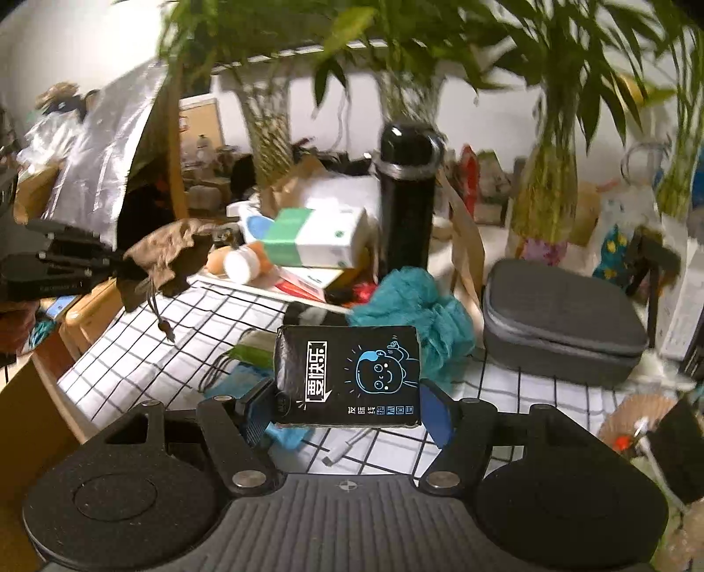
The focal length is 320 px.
Nearer to camera: the checked desk @ (175, 347), or the spot at (173, 115)?
The checked desk @ (175, 347).
Locate a black tissue pack and estimate the distance from the camera (mm).
(347, 375), 132 mm
